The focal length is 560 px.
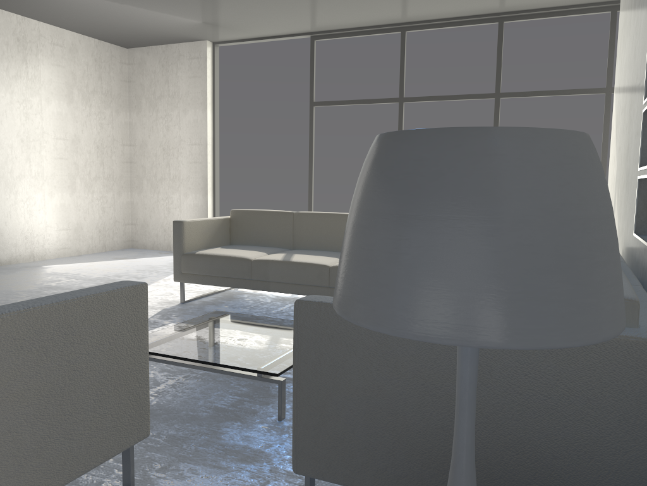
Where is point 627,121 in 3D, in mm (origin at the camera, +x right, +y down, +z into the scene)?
(1553, -619, 2866)

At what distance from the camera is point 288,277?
361cm

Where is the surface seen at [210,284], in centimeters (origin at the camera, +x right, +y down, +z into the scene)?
(-79, 29, 389)

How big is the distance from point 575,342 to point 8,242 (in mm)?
6157

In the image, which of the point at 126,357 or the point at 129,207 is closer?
the point at 126,357

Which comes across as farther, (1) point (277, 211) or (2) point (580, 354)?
(1) point (277, 211)

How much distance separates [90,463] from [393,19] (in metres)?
5.19

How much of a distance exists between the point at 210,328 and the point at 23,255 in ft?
13.6

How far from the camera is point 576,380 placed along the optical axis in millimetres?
1099

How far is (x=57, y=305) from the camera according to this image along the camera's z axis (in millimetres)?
1254

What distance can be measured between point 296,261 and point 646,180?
206 cm

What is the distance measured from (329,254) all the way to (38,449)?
9.19 ft

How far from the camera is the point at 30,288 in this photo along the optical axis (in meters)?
4.48

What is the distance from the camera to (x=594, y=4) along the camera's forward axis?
16.3ft

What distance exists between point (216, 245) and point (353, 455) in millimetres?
3186

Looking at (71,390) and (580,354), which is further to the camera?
(71,390)

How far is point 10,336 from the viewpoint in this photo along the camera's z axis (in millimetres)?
1153

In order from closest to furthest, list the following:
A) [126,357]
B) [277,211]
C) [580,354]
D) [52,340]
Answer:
[580,354] < [52,340] < [126,357] < [277,211]

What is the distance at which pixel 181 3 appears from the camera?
5.17 metres

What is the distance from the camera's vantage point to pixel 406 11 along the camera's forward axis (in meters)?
5.29

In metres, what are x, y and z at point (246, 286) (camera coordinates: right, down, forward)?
(-0.52, 0.30, 3.77)

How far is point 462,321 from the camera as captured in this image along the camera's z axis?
542 mm

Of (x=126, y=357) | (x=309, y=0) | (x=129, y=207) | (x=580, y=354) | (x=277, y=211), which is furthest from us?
(x=129, y=207)
